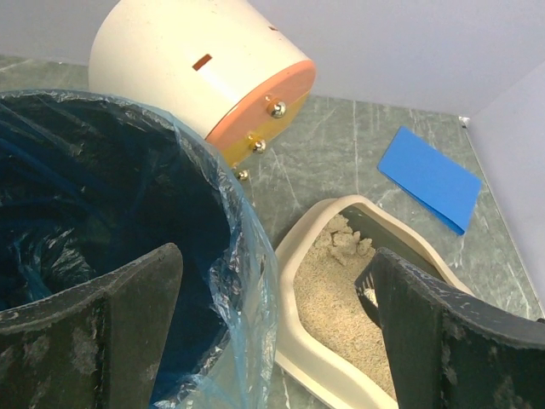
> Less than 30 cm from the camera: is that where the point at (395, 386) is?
yep
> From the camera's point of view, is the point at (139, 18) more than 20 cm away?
yep
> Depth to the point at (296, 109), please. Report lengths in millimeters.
532 mm
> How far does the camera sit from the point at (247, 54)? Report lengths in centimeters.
38 cm
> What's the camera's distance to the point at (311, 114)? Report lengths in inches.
29 in
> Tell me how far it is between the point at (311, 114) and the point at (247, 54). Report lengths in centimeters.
37 cm
